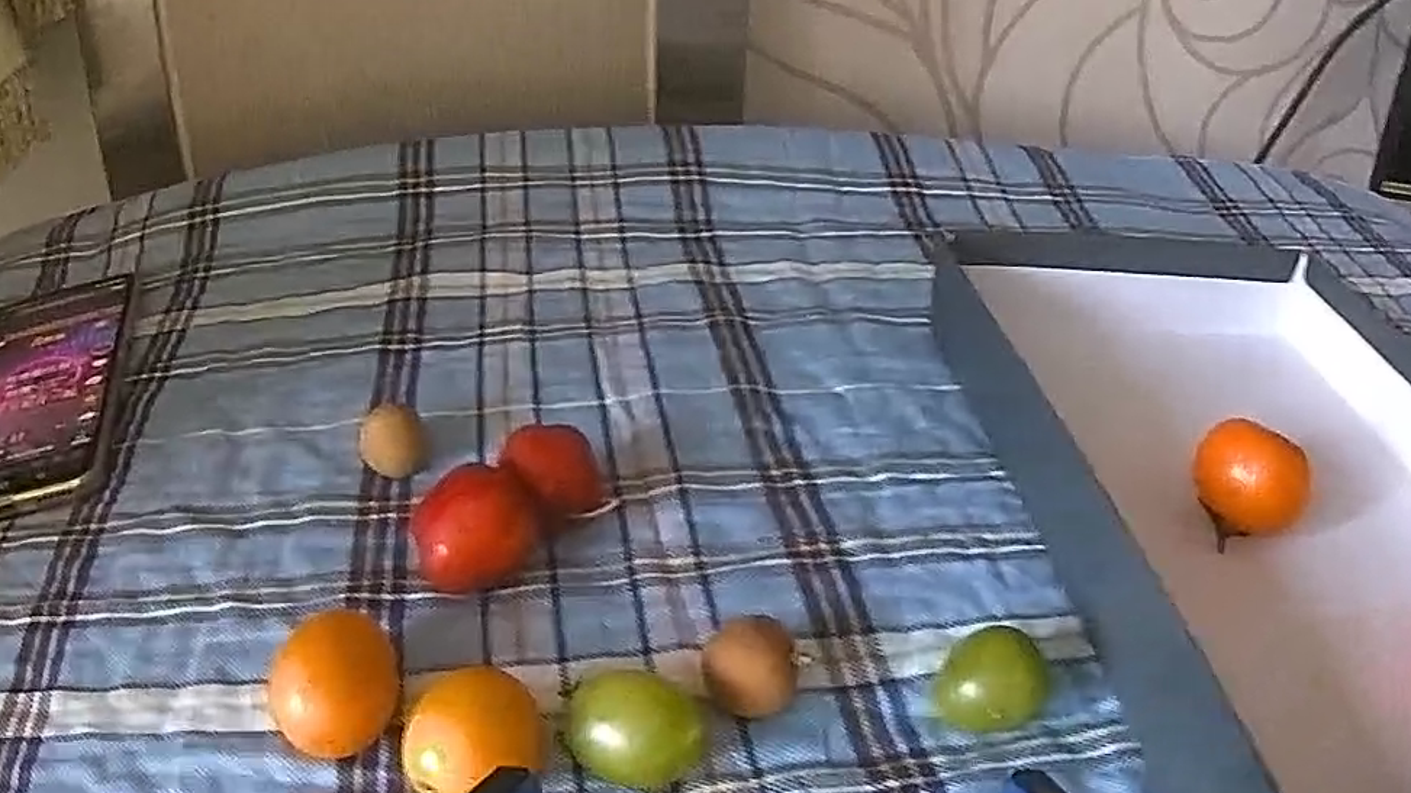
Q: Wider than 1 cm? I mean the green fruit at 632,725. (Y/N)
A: Y.
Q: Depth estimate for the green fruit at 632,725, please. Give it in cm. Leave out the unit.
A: 23.7
